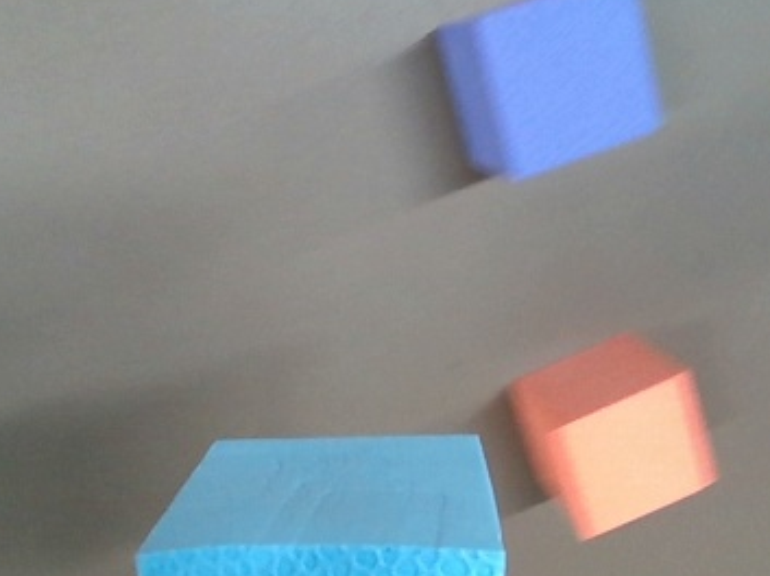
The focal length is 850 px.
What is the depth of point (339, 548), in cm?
13.4
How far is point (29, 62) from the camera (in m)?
0.322
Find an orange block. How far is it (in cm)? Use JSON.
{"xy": [609, 420], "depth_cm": 36.4}
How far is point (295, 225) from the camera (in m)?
0.363
